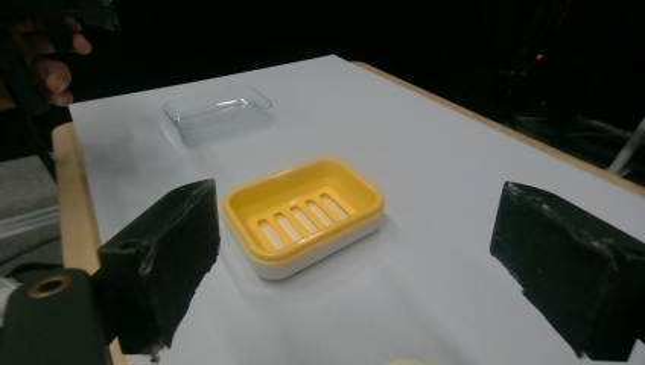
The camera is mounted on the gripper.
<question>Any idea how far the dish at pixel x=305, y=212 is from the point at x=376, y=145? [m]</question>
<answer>0.169 m</answer>
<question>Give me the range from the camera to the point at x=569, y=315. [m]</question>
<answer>0.068 m</answer>
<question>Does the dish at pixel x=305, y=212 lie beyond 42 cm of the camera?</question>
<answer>nope</answer>
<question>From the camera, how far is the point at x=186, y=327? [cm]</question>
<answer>23.6 cm</answer>
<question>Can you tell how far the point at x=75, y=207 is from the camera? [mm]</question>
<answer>337 mm</answer>
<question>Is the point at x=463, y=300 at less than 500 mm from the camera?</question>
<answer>yep</answer>
